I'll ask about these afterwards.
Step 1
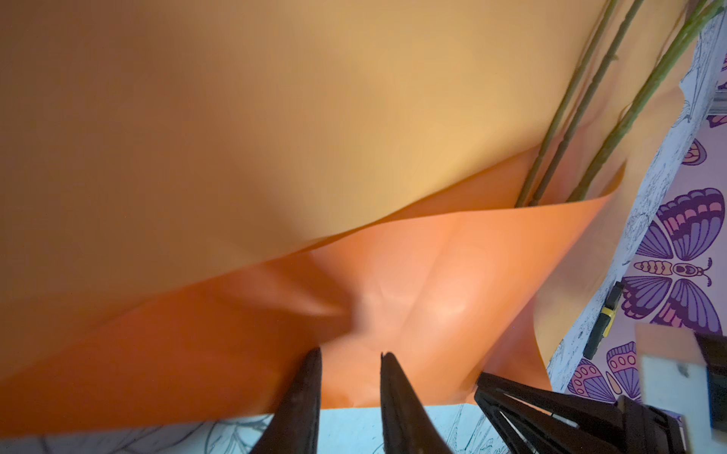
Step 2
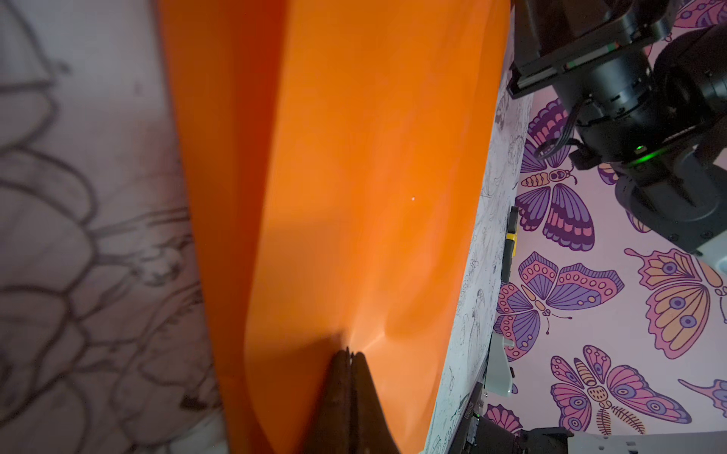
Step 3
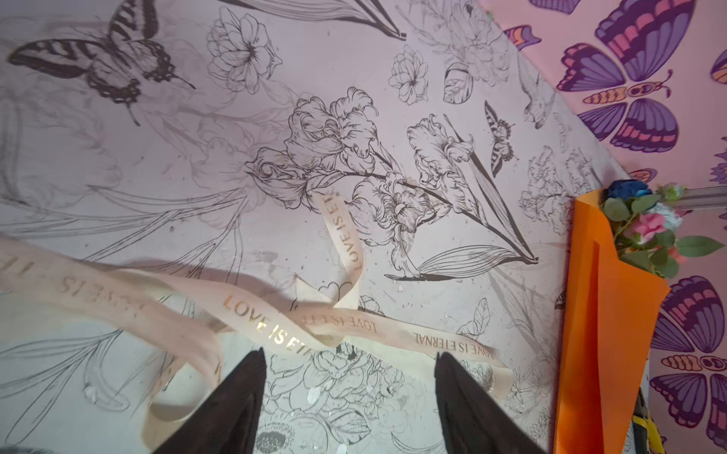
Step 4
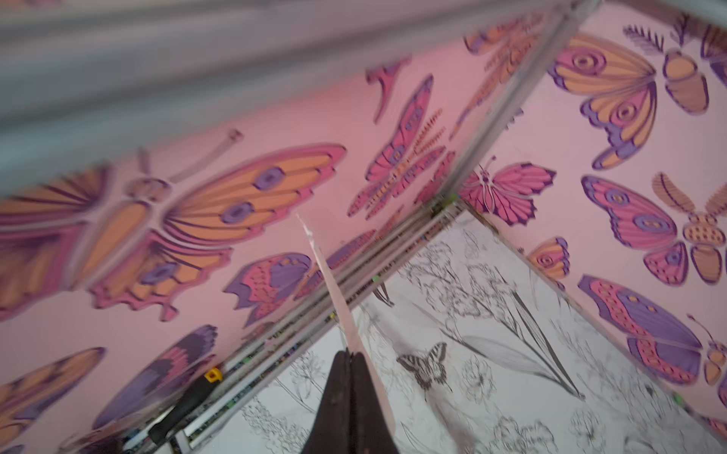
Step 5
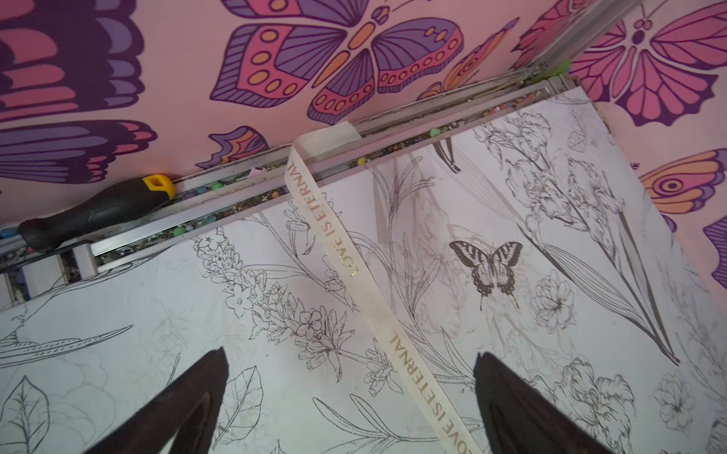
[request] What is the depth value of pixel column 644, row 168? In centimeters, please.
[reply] It's 38.4 cm away.
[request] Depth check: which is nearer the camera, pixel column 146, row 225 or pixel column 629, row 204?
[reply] Pretty sure it's pixel column 146, row 225.
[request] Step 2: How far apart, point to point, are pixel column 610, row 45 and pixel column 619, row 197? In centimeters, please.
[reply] It comes to 13.5 cm.
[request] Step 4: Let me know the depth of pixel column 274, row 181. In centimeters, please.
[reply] 18.7 cm from the camera.
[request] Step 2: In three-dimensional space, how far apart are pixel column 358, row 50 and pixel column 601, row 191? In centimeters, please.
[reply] About 72.6 cm, straight-line.
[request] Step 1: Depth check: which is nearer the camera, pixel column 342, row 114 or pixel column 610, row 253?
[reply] pixel column 342, row 114
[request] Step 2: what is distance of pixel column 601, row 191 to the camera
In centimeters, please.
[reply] Roughly 54.7 cm.
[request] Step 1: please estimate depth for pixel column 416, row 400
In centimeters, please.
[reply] Roughly 6.9 cm.
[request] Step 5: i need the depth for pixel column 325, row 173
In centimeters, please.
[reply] I'd say 26.3 cm.
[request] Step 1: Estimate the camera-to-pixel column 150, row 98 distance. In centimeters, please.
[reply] I'd say 4.9 cm.
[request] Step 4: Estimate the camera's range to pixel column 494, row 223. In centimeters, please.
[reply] Around 59.0 cm.
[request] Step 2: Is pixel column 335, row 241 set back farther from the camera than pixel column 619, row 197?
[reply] No
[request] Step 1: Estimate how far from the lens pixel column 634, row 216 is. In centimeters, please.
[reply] It's about 40.0 cm away.
